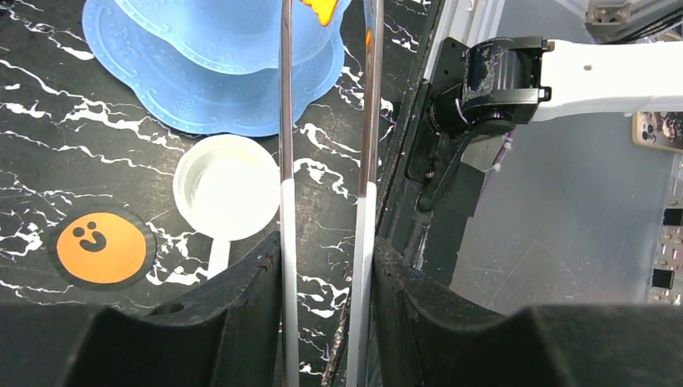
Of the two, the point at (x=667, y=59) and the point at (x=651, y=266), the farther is the point at (x=651, y=266).
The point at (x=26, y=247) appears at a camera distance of 31.8 cm.
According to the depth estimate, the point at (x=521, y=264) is 51.2 cm from the camera.
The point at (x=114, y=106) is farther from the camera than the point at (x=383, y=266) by 24.2 cm.
